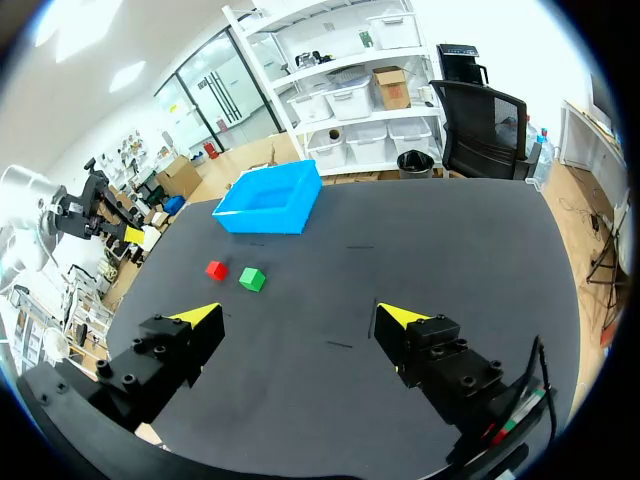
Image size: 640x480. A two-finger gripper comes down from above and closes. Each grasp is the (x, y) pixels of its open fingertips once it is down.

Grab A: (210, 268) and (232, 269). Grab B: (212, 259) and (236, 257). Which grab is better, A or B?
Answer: A

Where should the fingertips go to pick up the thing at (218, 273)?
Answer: [[209, 284], [224, 260]]

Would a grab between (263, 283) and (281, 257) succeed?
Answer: No

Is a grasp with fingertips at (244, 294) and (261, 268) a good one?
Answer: Yes

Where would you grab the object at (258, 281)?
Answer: [[245, 301], [262, 263]]

